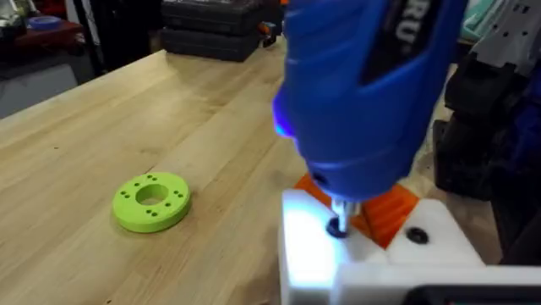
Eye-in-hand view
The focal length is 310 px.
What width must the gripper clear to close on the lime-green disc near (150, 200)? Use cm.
8.6 centimeters

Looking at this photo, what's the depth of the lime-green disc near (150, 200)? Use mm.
385 millimeters

